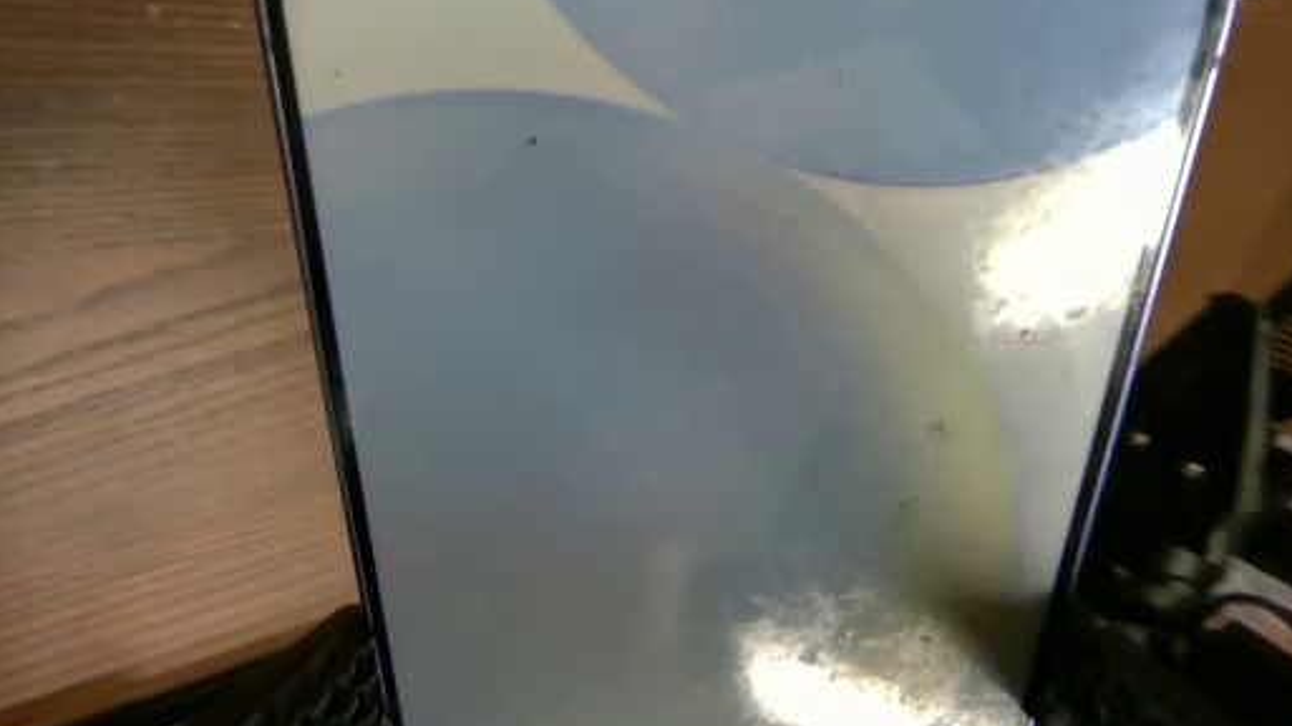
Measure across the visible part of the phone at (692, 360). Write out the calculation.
True size ≈ 7.8 cm
Opposite edges: (321, 360), (1132, 360)
Size in the image = 1132 − 321 = 811 px
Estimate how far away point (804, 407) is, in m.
0.081
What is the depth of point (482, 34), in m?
0.067
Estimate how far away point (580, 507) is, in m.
0.085
